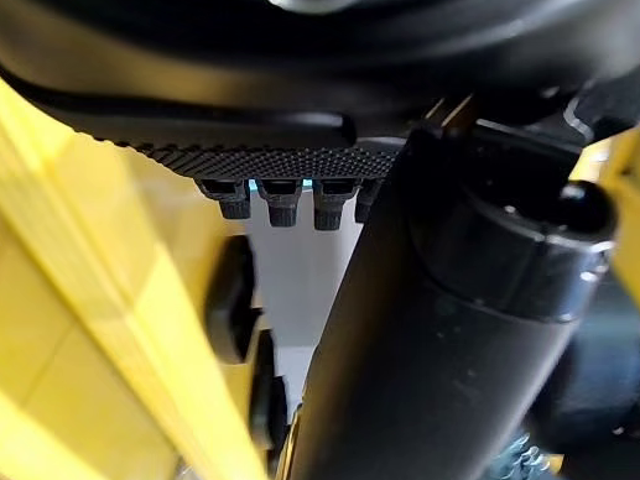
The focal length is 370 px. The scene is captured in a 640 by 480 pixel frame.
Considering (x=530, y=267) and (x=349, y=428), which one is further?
(x=349, y=428)

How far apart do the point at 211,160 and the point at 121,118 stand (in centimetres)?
3.5

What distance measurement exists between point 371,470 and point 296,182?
9.1cm

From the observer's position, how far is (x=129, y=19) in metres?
0.045

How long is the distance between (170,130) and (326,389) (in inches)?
2.23

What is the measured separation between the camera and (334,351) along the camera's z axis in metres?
0.072

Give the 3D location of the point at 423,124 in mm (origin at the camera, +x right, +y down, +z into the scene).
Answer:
(15, -17, 55)

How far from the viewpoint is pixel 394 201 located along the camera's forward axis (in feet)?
0.197

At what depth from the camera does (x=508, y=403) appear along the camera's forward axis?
64 millimetres

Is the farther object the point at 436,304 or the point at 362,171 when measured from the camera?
the point at 362,171

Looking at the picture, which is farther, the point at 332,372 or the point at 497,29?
the point at 332,372

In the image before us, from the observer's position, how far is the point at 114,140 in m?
0.067

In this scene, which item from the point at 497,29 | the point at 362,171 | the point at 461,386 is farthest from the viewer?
the point at 362,171

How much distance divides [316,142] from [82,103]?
0.122ft

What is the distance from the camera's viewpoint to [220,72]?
49mm

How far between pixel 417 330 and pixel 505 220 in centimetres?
2.2

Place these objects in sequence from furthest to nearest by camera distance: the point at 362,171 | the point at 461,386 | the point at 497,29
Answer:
1. the point at 362,171
2. the point at 461,386
3. the point at 497,29

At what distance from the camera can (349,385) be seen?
0.070 meters

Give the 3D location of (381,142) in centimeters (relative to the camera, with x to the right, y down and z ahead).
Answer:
(1.2, -1.9, 7.6)

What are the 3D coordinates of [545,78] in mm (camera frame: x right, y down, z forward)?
(28, -20, 49)

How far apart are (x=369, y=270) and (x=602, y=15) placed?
0.141 feet

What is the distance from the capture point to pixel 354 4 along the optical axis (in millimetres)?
42

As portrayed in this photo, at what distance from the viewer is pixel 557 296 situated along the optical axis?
0.053 m
